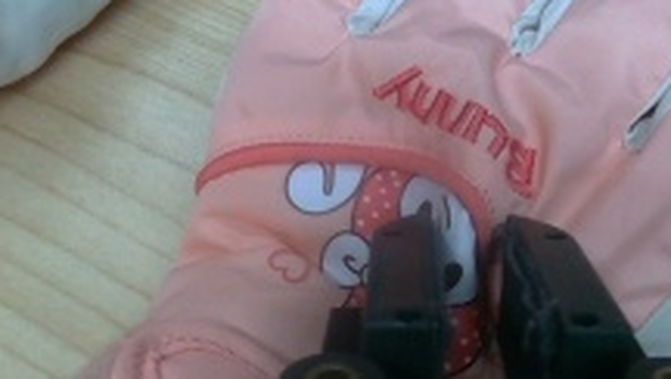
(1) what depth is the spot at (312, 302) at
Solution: 10.0cm
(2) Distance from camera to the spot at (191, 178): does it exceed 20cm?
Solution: no
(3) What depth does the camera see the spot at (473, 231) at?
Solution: 10.7cm
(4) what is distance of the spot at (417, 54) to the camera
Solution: 11.9cm
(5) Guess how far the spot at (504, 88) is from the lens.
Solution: 11.8cm
